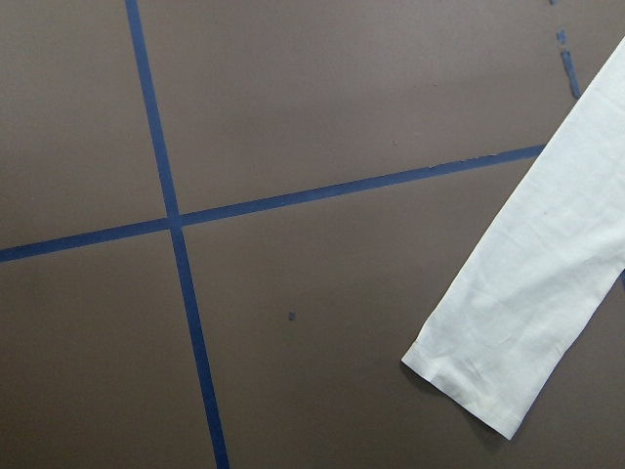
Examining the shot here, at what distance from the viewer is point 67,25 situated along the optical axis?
15.30 inches

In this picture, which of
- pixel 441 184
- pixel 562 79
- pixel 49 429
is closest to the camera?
pixel 49 429

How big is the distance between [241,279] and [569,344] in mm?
304

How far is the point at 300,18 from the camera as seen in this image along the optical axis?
418mm

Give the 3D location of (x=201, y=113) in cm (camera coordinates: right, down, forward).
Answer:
(-9.7, -10.7, 39.6)

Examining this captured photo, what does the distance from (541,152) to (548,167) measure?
0.015 metres

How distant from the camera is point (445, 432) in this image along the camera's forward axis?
39.2 cm

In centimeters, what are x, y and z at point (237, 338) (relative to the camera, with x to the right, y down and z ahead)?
(-6.3, 8.4, 37.8)

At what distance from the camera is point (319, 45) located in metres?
0.418

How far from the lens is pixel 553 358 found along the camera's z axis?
16.20 inches

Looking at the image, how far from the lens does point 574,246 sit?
0.427m

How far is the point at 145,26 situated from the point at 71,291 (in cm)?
23.5

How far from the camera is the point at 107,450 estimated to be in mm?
355

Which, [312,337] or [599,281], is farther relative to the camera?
[599,281]

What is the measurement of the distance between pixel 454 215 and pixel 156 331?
10.96 inches

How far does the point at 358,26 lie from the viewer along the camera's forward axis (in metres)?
0.425

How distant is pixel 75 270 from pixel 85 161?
90 mm

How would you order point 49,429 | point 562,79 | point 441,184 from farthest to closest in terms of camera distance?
1. point 562,79
2. point 441,184
3. point 49,429

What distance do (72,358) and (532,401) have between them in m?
0.391

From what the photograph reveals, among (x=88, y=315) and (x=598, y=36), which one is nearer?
(x=88, y=315)

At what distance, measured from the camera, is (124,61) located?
0.392 metres

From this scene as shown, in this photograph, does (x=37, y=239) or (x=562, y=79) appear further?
(x=562, y=79)

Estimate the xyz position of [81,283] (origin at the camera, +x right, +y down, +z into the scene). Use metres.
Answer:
(-0.187, 0.038, 0.367)
